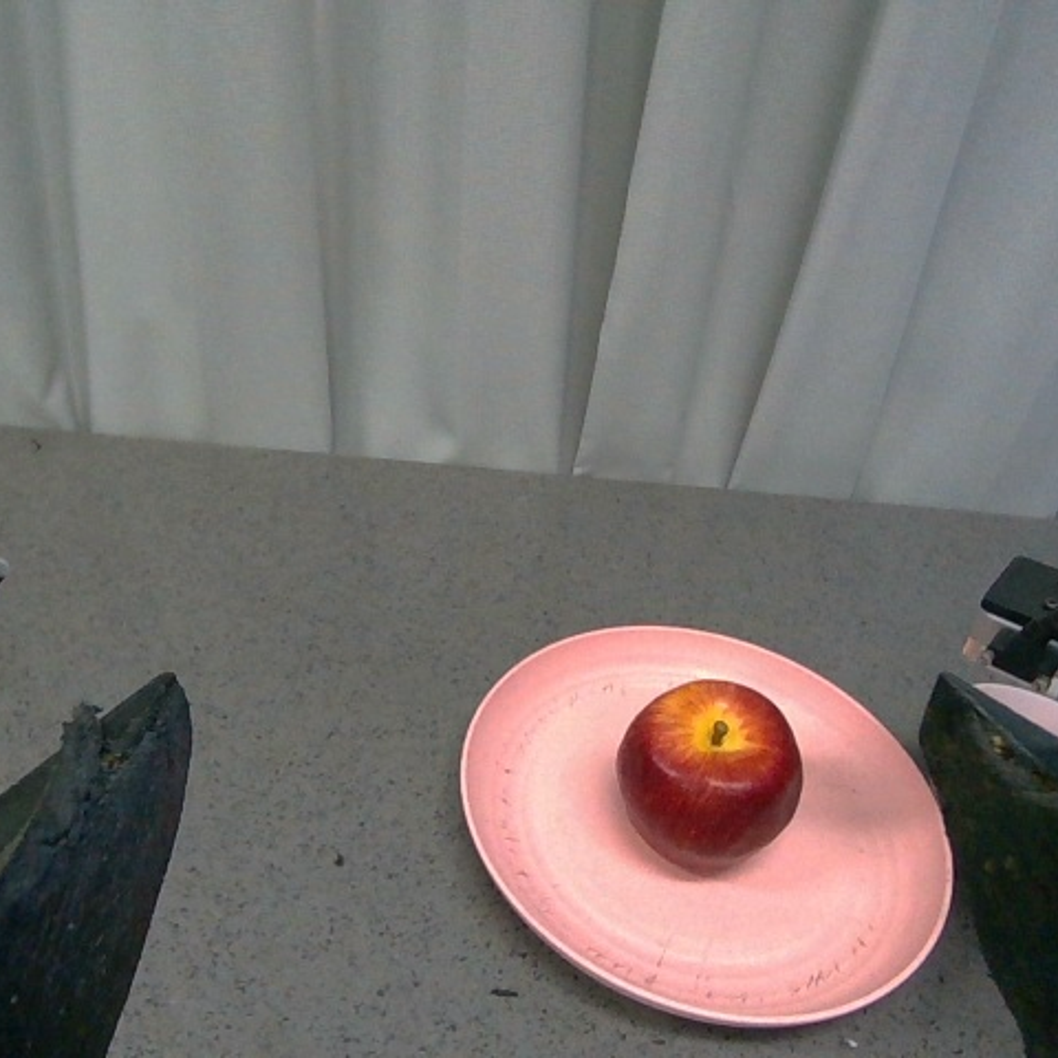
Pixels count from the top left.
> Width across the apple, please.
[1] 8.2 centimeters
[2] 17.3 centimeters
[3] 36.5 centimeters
1
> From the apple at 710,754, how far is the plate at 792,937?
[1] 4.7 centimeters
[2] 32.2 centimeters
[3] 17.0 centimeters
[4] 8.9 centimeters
4
